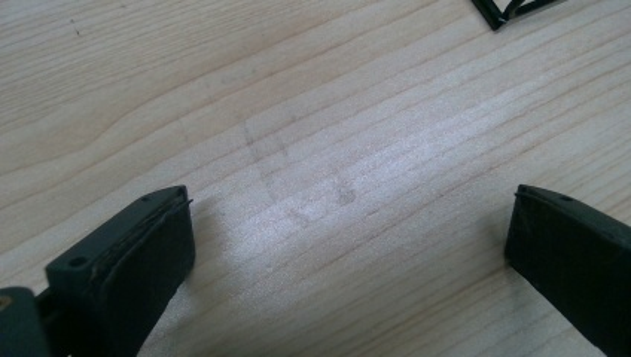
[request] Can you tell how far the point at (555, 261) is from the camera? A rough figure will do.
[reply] about 70 mm
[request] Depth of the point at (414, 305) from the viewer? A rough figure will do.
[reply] about 95 mm
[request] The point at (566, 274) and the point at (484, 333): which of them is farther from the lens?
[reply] the point at (484, 333)
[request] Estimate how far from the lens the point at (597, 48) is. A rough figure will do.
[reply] about 116 mm
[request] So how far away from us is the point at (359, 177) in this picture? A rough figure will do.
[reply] about 106 mm
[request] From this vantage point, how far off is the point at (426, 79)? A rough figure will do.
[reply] about 114 mm
